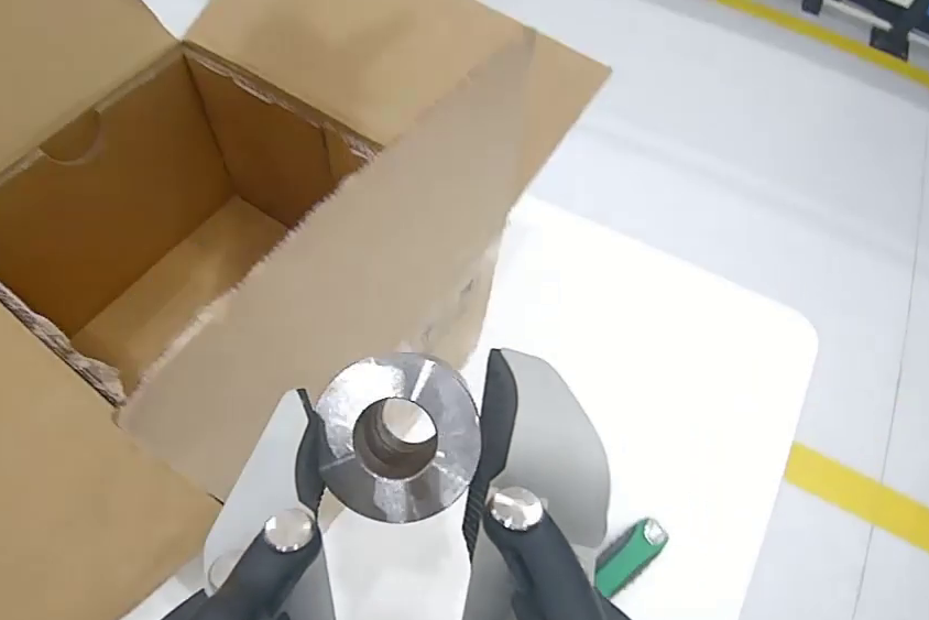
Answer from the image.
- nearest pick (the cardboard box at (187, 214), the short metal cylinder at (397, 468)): The short metal cylinder.
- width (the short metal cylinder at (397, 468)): 3 centimetres.
